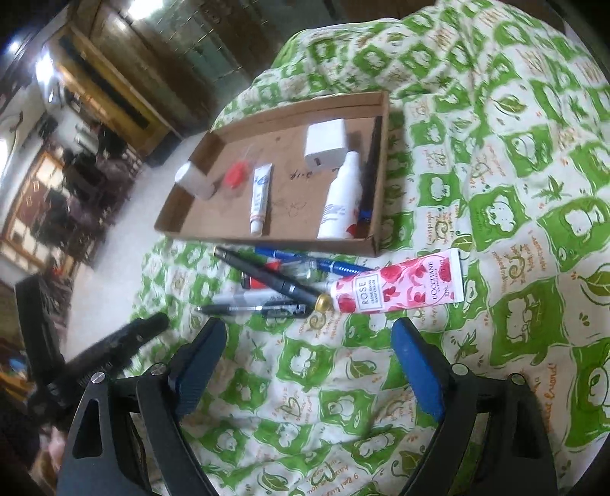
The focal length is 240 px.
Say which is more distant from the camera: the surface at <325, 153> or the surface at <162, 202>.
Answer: surface at <162, 202>
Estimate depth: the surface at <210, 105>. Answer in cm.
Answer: 151.4
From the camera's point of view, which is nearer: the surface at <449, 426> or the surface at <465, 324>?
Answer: surface at <449, 426>
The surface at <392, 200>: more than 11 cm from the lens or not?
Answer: yes
